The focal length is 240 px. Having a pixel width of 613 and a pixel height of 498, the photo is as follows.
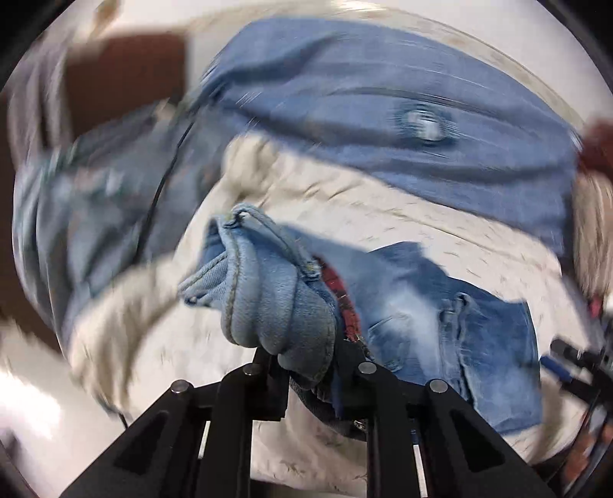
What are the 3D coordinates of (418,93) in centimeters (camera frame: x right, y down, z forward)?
(25.2, -37.6, 37.5)

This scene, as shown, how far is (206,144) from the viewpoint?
0.39 meters

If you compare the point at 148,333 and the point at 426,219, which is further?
the point at 426,219

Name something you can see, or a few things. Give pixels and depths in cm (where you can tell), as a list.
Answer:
- black cable (161,184)
- blue denim pants (441,330): 21.4 cm
- cream leaf-print blanket (383,215): 38.0 cm

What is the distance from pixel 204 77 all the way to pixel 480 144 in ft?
2.20

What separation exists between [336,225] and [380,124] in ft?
0.82

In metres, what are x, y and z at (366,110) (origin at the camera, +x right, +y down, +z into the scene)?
(0.127, -0.317, 0.402)

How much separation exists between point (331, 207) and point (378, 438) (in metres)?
0.37

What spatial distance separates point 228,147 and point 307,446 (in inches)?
16.41

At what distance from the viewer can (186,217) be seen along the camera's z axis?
0.30 m

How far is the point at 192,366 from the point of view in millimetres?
178

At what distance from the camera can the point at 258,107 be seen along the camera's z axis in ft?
1.34

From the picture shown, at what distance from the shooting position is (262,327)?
7.1 centimetres

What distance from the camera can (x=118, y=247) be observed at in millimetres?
213

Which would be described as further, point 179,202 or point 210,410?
point 179,202

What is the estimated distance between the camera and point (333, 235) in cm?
32.4

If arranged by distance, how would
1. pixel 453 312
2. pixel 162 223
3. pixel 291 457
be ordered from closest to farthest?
1. pixel 291 457
2. pixel 453 312
3. pixel 162 223

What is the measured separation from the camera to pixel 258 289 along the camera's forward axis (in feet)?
0.24
